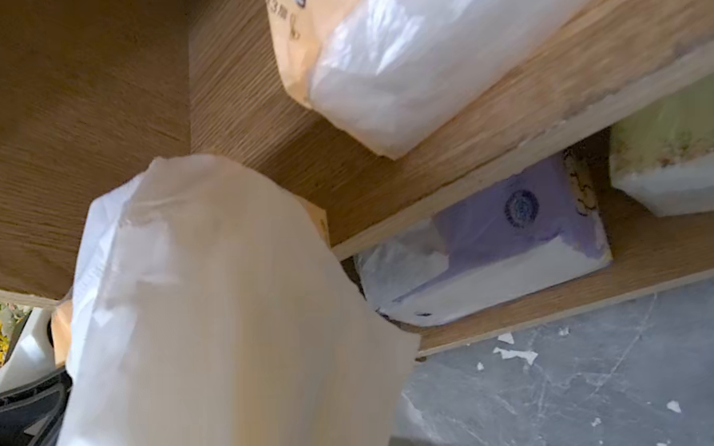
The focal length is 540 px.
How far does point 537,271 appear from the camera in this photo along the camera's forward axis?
0.900ft

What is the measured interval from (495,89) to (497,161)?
0.73 inches

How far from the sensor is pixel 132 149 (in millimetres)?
236

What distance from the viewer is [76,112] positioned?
220mm

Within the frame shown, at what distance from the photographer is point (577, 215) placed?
264mm

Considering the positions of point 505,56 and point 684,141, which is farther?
point 684,141

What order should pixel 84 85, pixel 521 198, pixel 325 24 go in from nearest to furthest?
pixel 325 24 < pixel 84 85 < pixel 521 198

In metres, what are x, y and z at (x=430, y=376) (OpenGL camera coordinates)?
(0.044, -0.092, -0.352)

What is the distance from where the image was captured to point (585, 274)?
294mm

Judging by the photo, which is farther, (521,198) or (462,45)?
(521,198)

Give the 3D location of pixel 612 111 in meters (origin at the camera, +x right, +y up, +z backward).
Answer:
(0.056, 0.022, -0.150)

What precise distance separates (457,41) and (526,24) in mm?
16

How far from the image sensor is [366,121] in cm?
15.9

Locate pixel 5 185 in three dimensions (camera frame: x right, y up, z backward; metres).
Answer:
(-0.133, 0.015, -0.184)

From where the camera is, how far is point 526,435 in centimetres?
30.8

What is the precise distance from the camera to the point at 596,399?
29.3 cm

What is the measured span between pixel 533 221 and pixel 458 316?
0.077m

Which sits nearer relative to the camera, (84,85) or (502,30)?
(502,30)

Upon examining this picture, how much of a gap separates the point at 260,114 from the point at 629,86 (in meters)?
0.132

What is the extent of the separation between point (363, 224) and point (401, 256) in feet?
0.332

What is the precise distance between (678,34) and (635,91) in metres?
0.012

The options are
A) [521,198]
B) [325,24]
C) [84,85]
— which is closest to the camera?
[325,24]

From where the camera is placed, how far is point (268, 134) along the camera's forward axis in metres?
0.225
